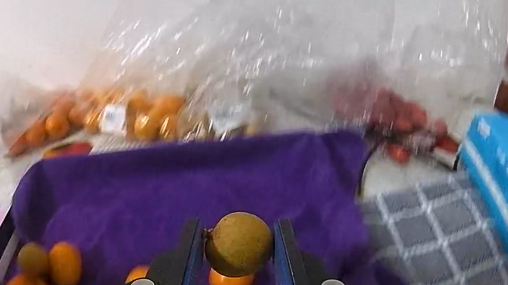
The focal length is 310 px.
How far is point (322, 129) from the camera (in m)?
0.340
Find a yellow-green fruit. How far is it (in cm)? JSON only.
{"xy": [238, 243], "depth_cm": 10.9}
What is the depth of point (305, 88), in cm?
31.4
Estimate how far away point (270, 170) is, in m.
0.313
